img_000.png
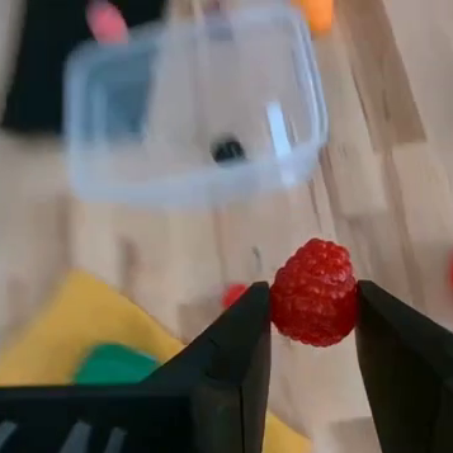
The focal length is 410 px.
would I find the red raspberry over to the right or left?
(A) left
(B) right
B
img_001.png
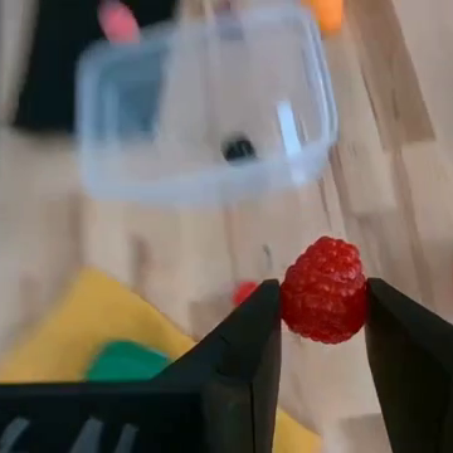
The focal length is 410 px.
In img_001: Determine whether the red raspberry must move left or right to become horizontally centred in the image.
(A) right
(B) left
B
